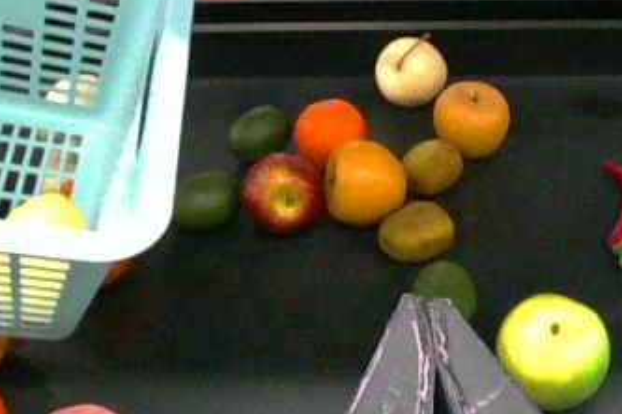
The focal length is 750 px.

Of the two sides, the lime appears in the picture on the right.
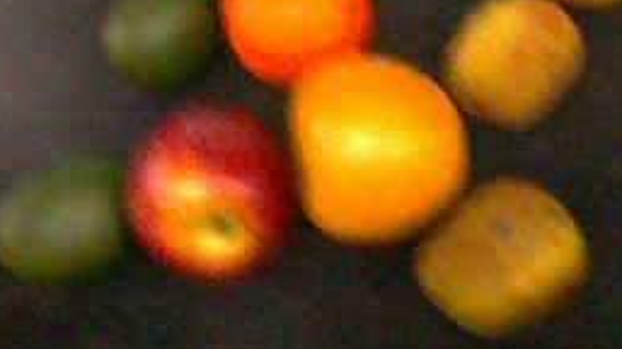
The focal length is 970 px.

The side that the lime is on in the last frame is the left.
